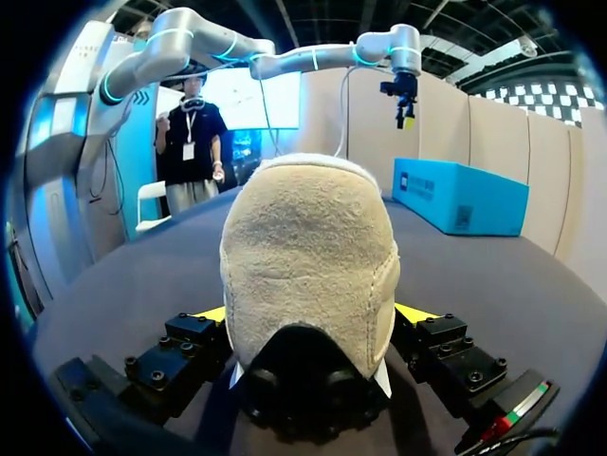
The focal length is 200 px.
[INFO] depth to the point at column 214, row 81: 126.8 cm
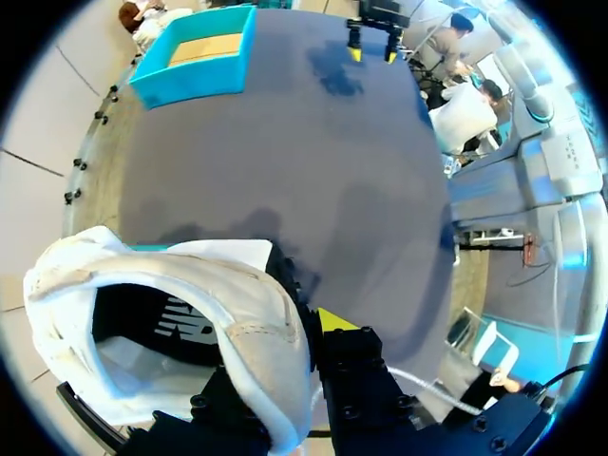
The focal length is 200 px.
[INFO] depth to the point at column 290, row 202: 43.7 cm
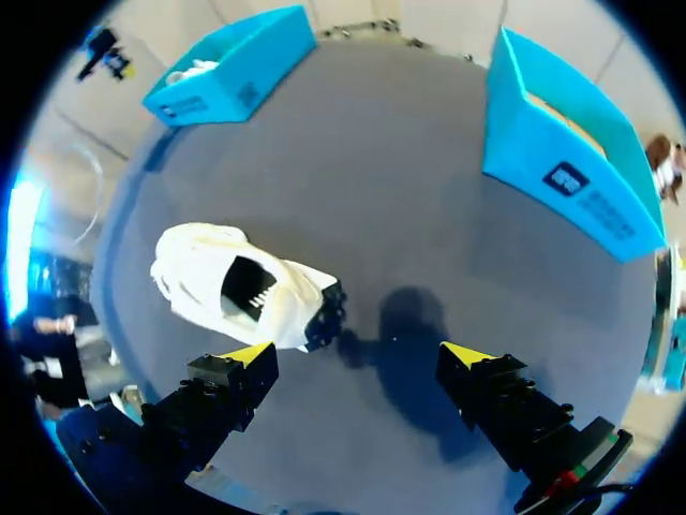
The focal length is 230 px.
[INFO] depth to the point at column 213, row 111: 29.5 cm
